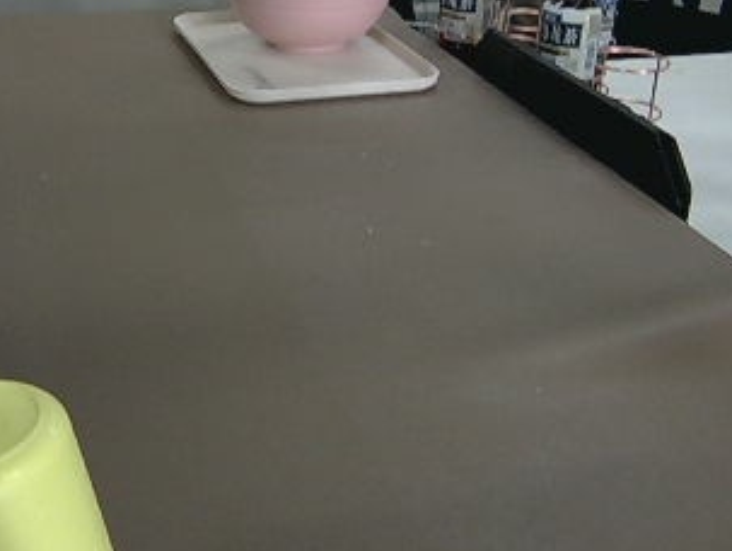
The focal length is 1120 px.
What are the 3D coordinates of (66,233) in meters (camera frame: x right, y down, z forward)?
(-0.210, -0.030, 0.777)

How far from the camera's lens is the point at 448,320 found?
0.695 m

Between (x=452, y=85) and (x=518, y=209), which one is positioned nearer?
(x=518, y=209)

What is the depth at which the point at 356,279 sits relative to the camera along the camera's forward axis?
0.735m

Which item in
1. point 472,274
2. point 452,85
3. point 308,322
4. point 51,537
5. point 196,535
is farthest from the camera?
point 452,85

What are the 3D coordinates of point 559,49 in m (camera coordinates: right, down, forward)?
(0.194, -0.227, 1.114)

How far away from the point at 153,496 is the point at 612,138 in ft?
1.785

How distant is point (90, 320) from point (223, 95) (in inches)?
17.11

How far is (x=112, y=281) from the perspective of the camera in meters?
0.720

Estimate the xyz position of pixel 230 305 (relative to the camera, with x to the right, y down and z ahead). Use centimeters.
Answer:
(-8.4, 1.9, 69.9)

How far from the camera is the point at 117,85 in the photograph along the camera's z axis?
107.0 cm

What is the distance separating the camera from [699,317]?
0.701 m

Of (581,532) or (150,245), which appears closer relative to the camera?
(581,532)

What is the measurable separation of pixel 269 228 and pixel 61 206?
158mm

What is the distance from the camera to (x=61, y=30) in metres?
1.239

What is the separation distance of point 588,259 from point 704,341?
11.9 centimetres

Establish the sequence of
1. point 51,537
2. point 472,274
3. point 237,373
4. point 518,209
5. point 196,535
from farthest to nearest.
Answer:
1. point 518,209
2. point 472,274
3. point 237,373
4. point 196,535
5. point 51,537

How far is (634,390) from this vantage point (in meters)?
0.633

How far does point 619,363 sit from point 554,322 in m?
0.055

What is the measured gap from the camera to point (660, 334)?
683 millimetres

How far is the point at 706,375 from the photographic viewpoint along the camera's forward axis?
2.135ft

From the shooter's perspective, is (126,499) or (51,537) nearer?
(51,537)

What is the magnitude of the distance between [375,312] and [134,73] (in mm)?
530
